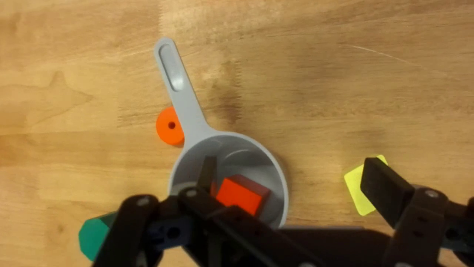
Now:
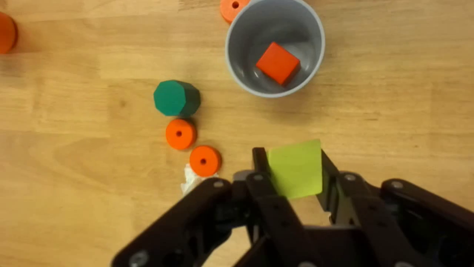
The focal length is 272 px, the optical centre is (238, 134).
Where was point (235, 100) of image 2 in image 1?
hidden
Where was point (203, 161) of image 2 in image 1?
out of view
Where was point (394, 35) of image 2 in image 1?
[354, 161]
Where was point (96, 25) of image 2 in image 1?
[37, 141]
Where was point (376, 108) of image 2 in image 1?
hidden
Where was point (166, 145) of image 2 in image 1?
out of view
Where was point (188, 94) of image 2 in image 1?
hidden
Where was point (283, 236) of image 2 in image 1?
on the gripper
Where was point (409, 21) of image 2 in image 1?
[370, 144]
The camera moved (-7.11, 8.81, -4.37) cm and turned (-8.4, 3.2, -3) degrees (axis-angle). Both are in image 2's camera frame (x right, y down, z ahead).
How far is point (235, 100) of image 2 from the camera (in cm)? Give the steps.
Same point in image 1: hidden, so can't triangulate
Estimated depth ~ 30.6 cm
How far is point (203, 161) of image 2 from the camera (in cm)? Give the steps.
Same point in image 1: out of view, so can't triangulate
Estimated depth ~ 31.6 cm
